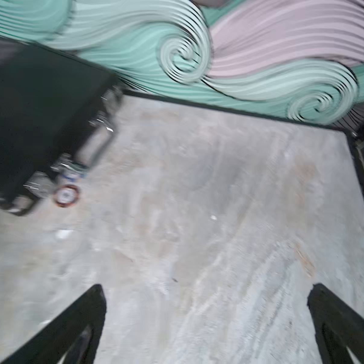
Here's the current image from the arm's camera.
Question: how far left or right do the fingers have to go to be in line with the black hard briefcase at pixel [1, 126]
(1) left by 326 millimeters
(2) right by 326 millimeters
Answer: (1) left by 326 millimeters

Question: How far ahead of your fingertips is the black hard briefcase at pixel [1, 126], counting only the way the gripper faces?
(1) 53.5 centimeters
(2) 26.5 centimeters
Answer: (2) 26.5 centimeters

